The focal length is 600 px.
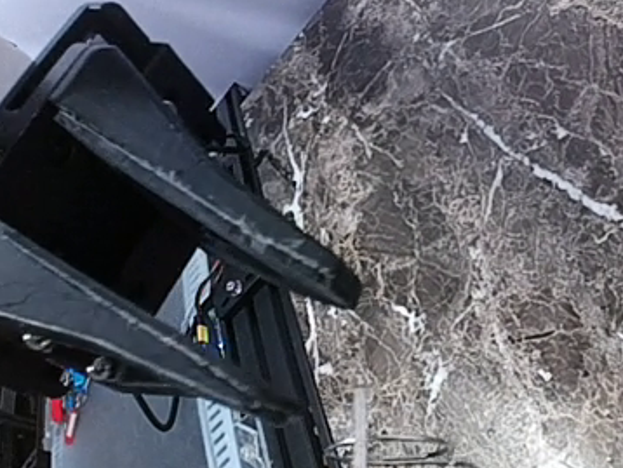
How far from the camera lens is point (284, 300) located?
449 millimetres

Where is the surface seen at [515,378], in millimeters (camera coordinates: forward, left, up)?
(271, -98, -71)

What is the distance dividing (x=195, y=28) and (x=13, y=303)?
0.58 metres

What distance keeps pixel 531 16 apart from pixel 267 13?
36.3 centimetres

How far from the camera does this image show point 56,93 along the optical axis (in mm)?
129

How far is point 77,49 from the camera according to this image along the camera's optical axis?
140mm

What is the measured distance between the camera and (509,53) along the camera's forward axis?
1.167 feet

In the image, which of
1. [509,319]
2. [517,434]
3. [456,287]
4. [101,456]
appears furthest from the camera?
[101,456]

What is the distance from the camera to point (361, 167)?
0.43 meters

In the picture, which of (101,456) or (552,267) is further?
(101,456)

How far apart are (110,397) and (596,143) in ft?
1.84

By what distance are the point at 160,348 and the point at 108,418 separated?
0.58 m

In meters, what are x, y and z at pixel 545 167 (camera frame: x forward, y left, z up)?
(0.303, -0.126, 0.035)

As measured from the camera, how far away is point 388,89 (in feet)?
1.45

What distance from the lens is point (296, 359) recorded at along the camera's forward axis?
40.8 cm

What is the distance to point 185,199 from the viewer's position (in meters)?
0.11

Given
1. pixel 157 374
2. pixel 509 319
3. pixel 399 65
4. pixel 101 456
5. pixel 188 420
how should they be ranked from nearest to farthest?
1. pixel 157 374
2. pixel 509 319
3. pixel 399 65
4. pixel 188 420
5. pixel 101 456

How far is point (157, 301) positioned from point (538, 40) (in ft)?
0.94

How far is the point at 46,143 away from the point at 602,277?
237mm

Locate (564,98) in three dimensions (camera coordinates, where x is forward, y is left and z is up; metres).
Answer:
(0.309, -0.142, 0.076)

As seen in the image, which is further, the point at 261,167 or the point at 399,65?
the point at 261,167

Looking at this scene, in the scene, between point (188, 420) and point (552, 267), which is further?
point (188, 420)

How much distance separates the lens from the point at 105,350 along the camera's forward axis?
105mm
